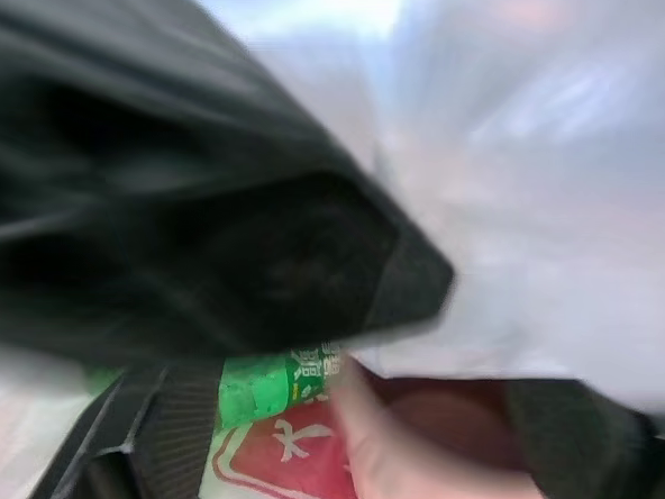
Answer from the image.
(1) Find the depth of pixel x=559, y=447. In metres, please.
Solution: Looks like 0.083 m.
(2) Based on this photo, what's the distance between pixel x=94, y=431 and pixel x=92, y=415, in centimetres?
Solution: Best guess: 0.3 cm.
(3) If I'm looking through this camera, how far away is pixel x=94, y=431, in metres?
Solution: Depth: 0.062 m.
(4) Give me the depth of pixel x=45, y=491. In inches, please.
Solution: Estimated at 2.2 in.
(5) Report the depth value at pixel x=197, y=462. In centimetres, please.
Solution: Approximately 8.4 cm.
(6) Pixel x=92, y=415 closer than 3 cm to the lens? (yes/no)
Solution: no
